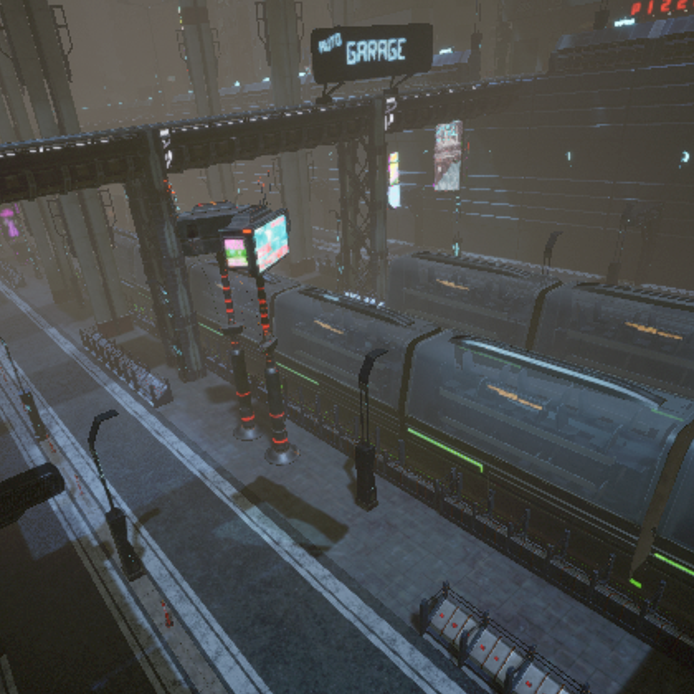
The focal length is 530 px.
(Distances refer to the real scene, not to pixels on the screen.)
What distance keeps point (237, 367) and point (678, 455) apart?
1462 cm

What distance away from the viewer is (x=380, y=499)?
18451mm

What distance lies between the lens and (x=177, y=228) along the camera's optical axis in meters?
19.1

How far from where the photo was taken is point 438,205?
45984 millimetres

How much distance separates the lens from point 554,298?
22603 millimetres

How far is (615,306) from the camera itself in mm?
33186

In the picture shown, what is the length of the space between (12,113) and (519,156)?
3502 centimetres

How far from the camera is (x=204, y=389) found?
26.4 m

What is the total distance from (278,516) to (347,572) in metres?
3.43

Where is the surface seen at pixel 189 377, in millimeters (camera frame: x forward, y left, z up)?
(26989, 8361, -1627)

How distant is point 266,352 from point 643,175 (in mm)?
27918

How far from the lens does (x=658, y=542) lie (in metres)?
14.1

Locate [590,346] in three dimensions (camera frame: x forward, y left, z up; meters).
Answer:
(23.34, -9.93, -0.07)

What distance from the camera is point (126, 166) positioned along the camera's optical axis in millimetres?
21748

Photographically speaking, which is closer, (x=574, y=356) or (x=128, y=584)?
(x=128, y=584)

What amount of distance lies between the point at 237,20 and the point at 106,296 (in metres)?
64.1

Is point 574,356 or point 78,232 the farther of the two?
point 78,232

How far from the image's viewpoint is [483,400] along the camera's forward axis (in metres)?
18.4

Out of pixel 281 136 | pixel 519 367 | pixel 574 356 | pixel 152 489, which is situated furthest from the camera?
pixel 281 136

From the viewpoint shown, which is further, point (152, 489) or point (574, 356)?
point (574, 356)

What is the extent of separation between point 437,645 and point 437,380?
9.40 metres

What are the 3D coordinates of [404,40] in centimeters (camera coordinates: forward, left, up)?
(2716, -251, 1451)

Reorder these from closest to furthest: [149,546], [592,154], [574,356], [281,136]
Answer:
[149,546]
[574,356]
[281,136]
[592,154]
